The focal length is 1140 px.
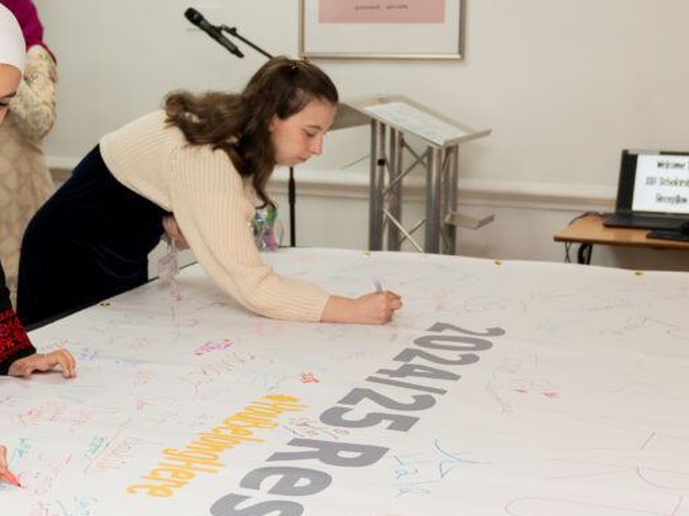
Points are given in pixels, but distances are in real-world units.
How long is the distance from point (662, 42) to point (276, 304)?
7.02ft

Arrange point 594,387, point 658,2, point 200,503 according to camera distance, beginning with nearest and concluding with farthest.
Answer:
point 200,503 → point 594,387 → point 658,2

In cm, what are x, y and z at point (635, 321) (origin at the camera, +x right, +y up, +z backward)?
(59, -13, -230)

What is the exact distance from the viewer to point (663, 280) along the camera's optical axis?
273 cm

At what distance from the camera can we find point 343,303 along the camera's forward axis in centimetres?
226

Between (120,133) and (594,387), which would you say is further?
(120,133)

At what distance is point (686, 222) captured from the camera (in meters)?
3.64

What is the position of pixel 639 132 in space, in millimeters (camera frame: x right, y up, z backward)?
(1007, 429, -3896)

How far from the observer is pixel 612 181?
3.96 m

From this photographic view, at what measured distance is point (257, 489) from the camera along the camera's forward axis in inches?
54.2

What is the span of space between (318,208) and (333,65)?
548 millimetres

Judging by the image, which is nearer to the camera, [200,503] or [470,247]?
[200,503]

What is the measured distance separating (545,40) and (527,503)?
2.86 metres

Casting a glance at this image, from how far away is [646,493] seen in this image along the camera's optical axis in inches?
54.3

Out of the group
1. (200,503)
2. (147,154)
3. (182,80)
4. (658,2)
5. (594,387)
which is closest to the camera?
(200,503)

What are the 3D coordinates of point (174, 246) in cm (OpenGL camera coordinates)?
(-38, 3, -256)

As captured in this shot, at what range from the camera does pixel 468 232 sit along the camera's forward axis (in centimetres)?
423

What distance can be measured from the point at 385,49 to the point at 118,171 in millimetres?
1949

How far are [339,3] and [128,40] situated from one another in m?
0.90

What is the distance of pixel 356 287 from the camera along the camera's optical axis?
2.63 m

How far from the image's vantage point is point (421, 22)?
4080mm

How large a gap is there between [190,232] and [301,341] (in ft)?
1.11

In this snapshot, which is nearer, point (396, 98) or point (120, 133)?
point (120, 133)
